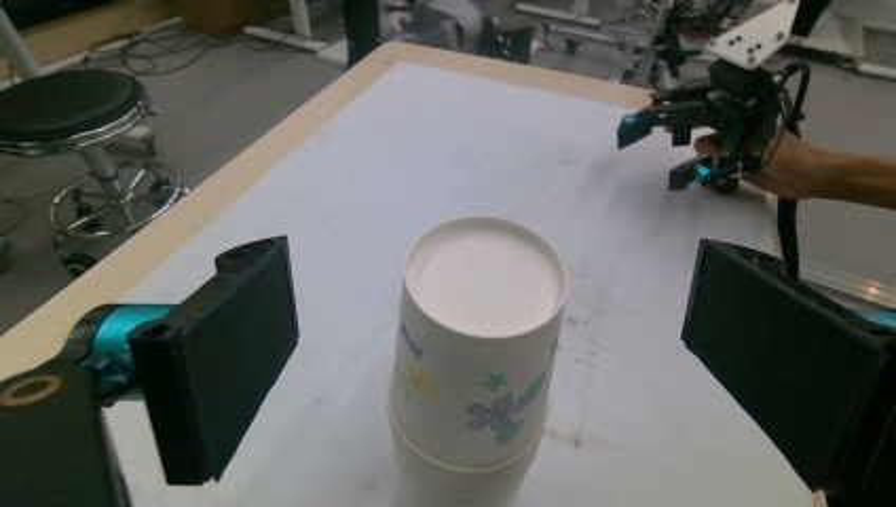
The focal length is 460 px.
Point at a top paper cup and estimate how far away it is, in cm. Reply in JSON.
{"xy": [482, 294], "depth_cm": 14.5}
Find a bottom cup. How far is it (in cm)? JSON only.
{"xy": [436, 484], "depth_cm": 20.1}
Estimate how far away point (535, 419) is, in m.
0.178
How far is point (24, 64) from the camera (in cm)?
125.2
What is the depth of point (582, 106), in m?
0.620
